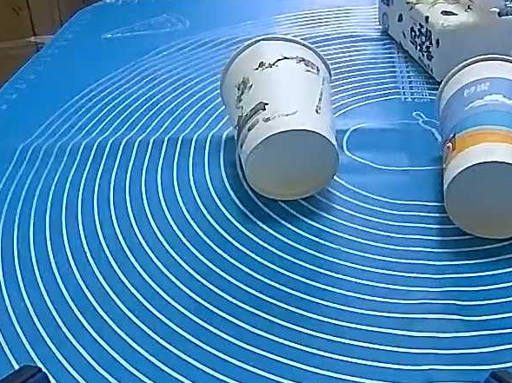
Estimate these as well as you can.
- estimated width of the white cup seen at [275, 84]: 5.4 centimetres
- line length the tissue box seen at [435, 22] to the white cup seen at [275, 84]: 16.7 centimetres
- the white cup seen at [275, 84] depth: 34.4 centimetres
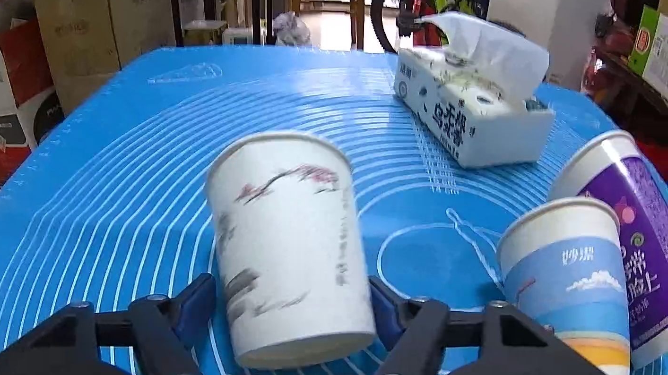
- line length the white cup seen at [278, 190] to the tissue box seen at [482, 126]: 16.5 centimetres
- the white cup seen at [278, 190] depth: 12.5 centimetres
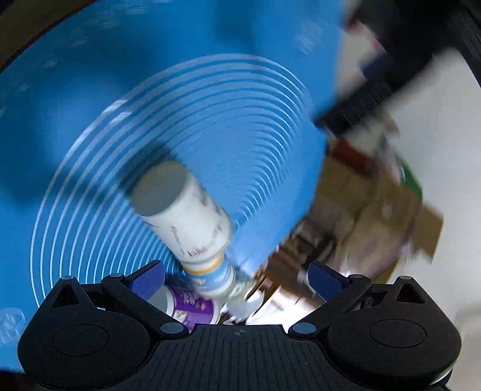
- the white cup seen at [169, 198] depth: 14.8 centimetres
